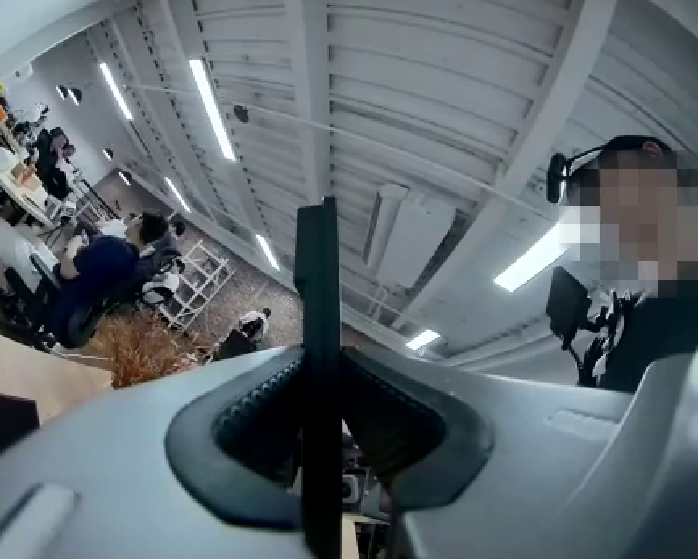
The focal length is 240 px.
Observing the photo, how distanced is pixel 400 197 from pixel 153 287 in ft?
11.921

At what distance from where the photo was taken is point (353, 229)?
3349 mm

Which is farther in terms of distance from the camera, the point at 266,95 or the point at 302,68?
the point at 266,95

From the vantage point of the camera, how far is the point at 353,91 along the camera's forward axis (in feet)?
5.426

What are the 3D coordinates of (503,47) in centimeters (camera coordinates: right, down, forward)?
(99.8, -131.3, 93.7)

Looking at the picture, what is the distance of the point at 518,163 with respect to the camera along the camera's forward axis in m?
1.298

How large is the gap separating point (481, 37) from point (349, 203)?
2.229 m

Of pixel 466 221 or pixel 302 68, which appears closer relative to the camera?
pixel 302 68

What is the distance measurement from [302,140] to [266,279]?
3.836 metres

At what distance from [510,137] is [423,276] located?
2174 millimetres

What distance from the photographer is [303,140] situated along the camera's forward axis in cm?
199.7

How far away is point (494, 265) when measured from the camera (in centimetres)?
248.6

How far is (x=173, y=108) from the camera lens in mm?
2895

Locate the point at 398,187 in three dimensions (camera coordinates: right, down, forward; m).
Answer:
(0.483, -0.844, 2.155)

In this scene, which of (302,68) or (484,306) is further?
(484,306)

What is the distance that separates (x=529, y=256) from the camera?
1516 mm

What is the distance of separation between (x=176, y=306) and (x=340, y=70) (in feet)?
17.503

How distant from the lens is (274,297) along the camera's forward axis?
5185mm

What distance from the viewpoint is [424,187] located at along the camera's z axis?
218.0 centimetres

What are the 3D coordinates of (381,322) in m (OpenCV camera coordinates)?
(0.647, 0.878, 4.963)

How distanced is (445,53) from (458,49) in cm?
9.3

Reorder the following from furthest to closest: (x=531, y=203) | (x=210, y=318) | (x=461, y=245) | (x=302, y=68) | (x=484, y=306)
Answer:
(x=210, y=318)
(x=484, y=306)
(x=461, y=245)
(x=531, y=203)
(x=302, y=68)

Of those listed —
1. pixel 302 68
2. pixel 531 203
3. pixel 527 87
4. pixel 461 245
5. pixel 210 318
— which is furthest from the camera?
pixel 210 318
